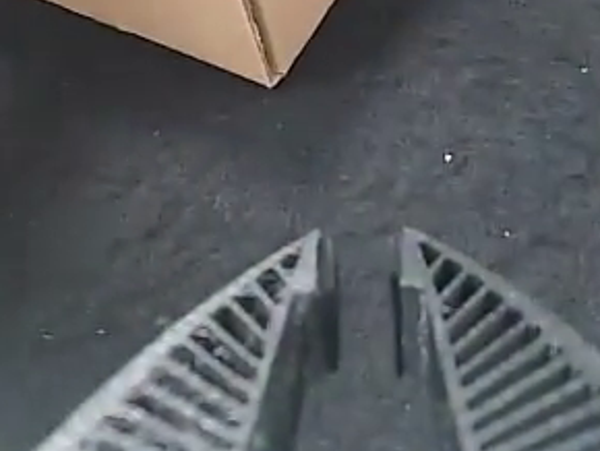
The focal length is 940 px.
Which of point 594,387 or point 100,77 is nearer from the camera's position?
point 594,387

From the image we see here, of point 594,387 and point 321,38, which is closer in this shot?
point 594,387

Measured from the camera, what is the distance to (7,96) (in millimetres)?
300

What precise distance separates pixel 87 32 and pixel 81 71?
0.015m

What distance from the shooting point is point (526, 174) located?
0.839 feet

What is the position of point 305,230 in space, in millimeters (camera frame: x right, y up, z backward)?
(1, -1, -260)

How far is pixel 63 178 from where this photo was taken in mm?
282

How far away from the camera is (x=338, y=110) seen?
0.276 meters

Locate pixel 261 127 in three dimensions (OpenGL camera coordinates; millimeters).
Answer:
(-11, 29, -278)

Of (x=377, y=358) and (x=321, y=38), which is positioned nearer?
(x=377, y=358)

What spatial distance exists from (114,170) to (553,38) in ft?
0.447

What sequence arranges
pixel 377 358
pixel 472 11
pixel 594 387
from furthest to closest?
1. pixel 472 11
2. pixel 377 358
3. pixel 594 387

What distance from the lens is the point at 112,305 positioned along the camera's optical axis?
0.260 meters

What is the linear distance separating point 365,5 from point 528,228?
9.3 centimetres

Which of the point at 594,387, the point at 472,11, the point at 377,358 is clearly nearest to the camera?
the point at 594,387

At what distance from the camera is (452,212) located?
254 mm

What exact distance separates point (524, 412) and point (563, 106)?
18.2 cm

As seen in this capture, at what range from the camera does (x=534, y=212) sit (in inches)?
9.84

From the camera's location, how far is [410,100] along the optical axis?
0.273m

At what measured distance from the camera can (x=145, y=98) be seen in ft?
0.952

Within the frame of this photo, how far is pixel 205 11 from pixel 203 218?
0.058 m

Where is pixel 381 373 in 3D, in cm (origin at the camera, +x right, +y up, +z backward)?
(2.0, -3.6, -23.6)

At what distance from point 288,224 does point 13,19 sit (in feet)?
0.404
